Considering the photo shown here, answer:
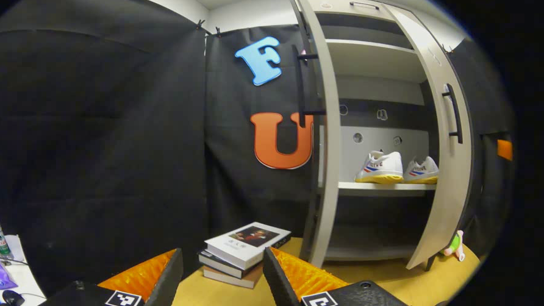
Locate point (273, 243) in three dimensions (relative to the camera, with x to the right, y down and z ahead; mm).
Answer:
(17, 323, 560)

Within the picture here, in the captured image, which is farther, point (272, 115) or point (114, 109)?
point (272, 115)

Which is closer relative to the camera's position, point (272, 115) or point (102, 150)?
point (102, 150)

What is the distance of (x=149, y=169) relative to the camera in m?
0.615

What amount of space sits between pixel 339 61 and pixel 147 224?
0.957 meters

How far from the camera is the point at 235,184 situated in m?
0.920

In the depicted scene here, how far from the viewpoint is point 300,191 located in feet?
2.824

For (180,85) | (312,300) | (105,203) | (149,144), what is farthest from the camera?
(180,85)

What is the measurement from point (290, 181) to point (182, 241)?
1.929 feet

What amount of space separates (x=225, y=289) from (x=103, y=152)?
606 millimetres

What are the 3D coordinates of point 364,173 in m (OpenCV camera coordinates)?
(0.263, 0.059, 0.504)

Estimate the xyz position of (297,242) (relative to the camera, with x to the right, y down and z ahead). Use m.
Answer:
(0.132, 0.445, 0.787)

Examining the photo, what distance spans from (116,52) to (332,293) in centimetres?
86.2

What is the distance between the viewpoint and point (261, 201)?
899mm

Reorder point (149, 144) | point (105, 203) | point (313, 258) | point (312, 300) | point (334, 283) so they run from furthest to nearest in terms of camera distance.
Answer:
point (149, 144) > point (105, 203) > point (313, 258) > point (334, 283) > point (312, 300)

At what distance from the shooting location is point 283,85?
2.943 ft

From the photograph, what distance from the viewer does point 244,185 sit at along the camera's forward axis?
91.3cm

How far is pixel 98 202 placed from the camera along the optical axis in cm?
40.7

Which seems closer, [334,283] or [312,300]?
[312,300]

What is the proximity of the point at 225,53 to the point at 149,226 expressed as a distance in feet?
3.519

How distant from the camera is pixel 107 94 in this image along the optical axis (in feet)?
1.470

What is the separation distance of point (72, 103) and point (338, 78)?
91.9 cm

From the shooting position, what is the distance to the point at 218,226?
3.075 feet
